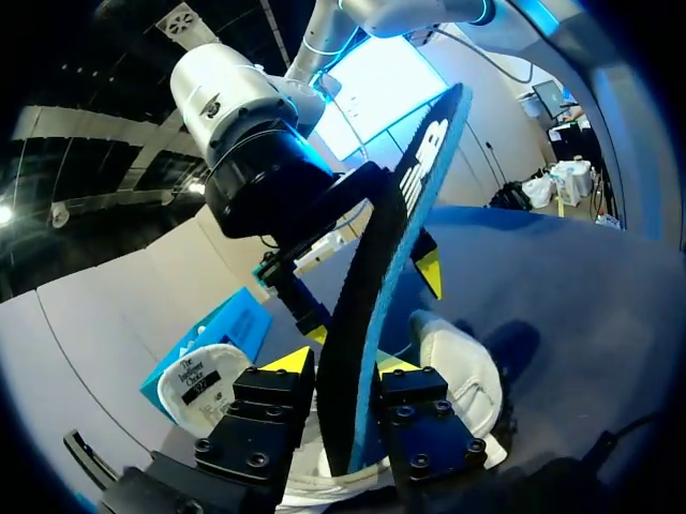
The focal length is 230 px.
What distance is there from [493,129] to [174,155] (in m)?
7.011

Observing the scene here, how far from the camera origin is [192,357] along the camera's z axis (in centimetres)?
11.7

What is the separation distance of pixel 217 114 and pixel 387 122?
1550mm

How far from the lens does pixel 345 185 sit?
0.145 m

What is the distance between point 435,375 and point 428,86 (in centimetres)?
162.5

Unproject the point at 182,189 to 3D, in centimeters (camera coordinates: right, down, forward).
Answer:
(-489.2, -225.8, 548.4)

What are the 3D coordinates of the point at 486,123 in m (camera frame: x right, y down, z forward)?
(1.482, -1.419, 1.643)

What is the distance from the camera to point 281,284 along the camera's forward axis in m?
0.185

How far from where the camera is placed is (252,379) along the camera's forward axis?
0.077 metres

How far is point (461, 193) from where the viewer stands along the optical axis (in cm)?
195.7

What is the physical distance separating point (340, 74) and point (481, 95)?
5.007 feet

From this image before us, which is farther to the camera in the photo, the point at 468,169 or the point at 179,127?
the point at 179,127

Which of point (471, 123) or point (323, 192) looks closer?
point (323, 192)

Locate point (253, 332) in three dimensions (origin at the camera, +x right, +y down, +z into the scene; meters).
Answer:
(-0.232, 0.187, 0.549)

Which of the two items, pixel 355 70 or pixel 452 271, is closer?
pixel 452 271

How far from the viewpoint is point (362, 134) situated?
4.877 feet

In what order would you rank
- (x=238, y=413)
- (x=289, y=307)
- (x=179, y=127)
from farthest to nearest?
(x=179, y=127)
(x=289, y=307)
(x=238, y=413)

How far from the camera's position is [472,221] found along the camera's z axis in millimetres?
421

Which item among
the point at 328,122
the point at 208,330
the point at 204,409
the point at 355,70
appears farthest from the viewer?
the point at 328,122

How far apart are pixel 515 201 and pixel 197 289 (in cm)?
337.5

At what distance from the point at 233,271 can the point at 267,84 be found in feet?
9.111

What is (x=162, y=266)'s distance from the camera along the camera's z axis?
190.1 centimetres

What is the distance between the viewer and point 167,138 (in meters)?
3.780
